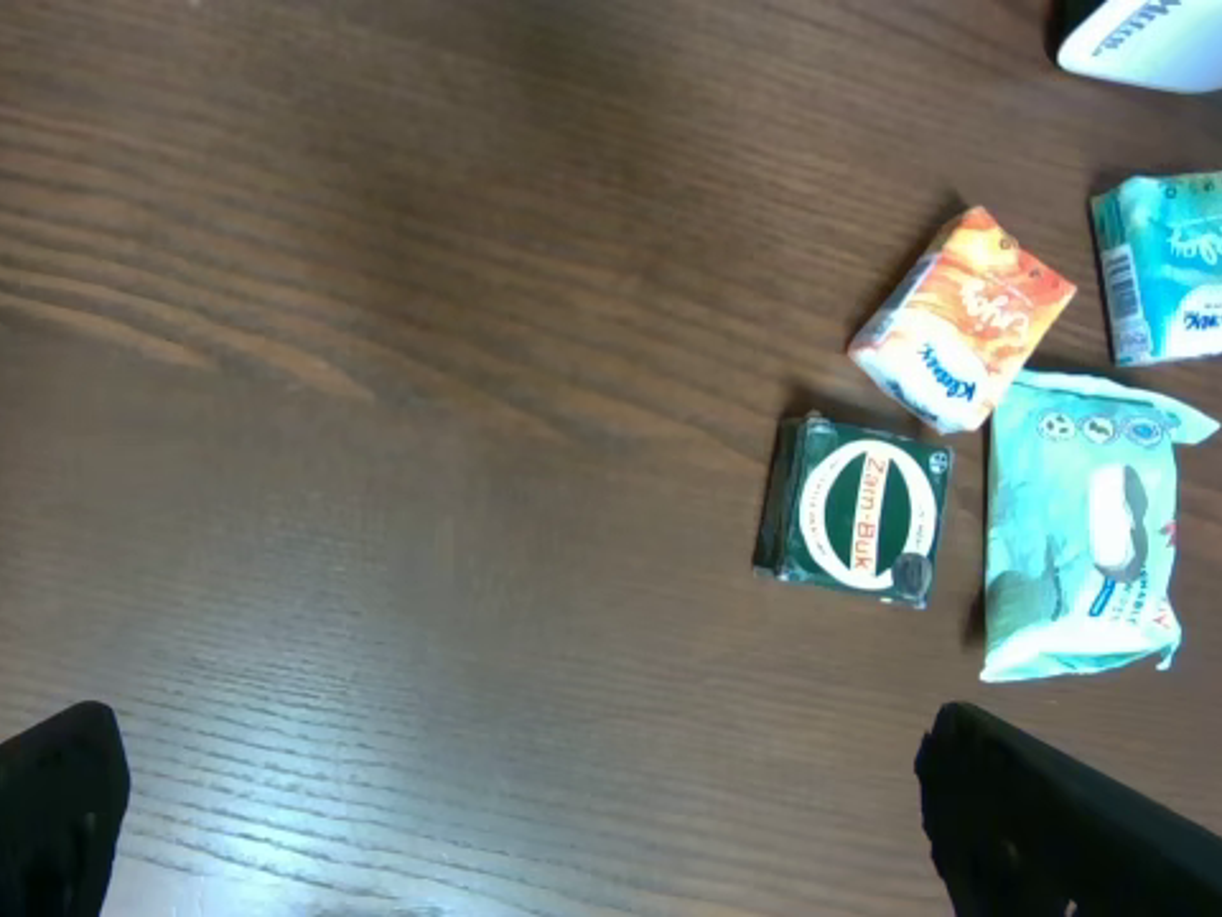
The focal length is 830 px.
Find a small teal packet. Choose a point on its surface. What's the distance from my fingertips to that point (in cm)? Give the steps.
Where the fingertips would meet: pixel (507, 752), depth ≈ 9.5 cm
Small teal packet: pixel (1177, 263), depth ≈ 32.8 cm
Forward = object depth - fingertip depth = 32.8 - 9.5 = 23.3 cm
Right of the fingertips ≈ 26.7 cm
Down from the fingertips ≈ -11.2 cm
Total distance = √(forward² + right² + down²) = √(23.3² + 26.7² + (-11.2)²) = 37.2 cm
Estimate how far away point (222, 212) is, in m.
0.310
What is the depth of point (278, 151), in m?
0.314
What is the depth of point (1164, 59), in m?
0.346
